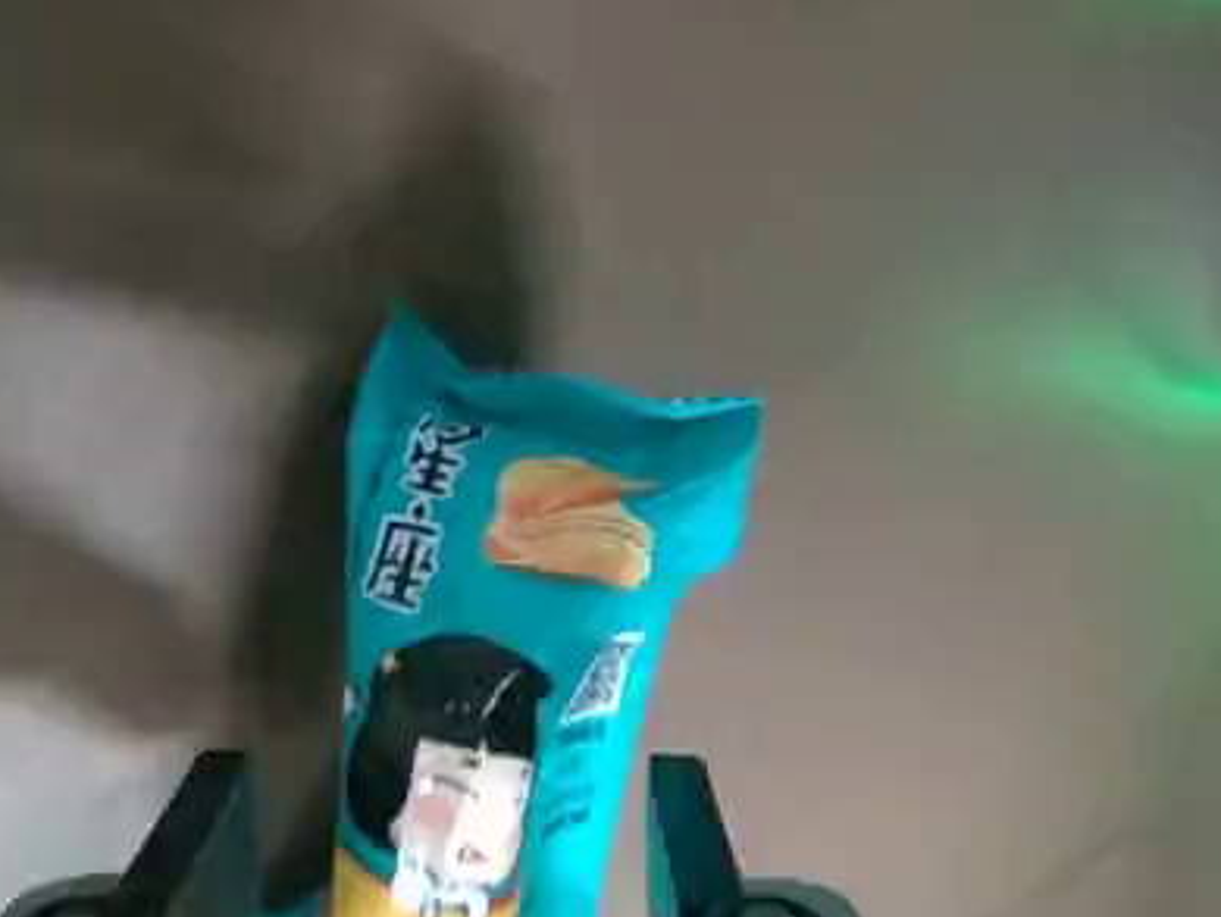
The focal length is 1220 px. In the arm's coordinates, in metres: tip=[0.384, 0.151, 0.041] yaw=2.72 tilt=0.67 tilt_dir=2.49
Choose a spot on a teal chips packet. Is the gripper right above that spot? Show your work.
Teal chips packet: at (536, 521)
Where the gripper would land: (457, 802)
Offset right in the picture ≈ 0.009 m
Offset up in the picture ≈ 0.038 m
Picture right, in the arm's axes = (cos(yaw), sin(yaw)) = (cos(2.72), sin(2.72)) = (-0.912, 0.409)
Picture up, in the arm's axes = (-sin(yaw), cos(yaw)) = (-0.409, -0.912)
Move = offset right × picture right + offset up × picture up = 0.009 × (-0.912, 0.409) + 0.038 × (-0.409, -0.912) = (-0.024, -0.031) m
Target = tip + move = (0.384, 0.151) + (-0.024, -0.031) = (0.360, 0.120) m
Distance to move = √((-0.024)² + (-0.031)²) = 0.039 m
Lined up (within 0.02 m)? 0.039 ≥ 0.02, so no
